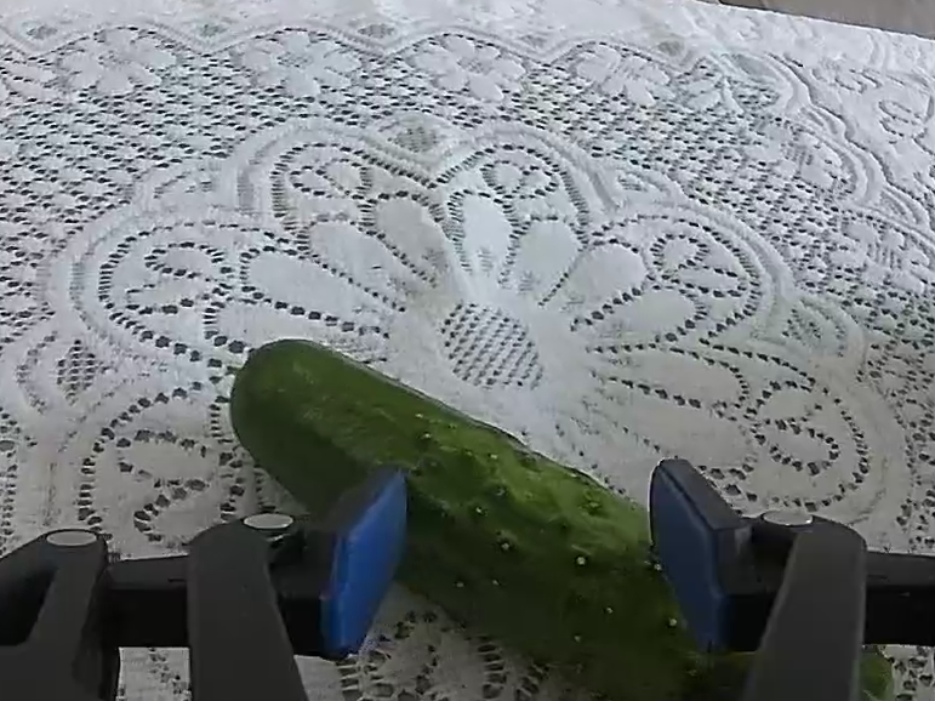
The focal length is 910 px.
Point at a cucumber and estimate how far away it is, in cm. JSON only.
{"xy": [531, 554], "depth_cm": 16.3}
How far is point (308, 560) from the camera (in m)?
0.106
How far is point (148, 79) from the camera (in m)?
0.330
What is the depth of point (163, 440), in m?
0.203
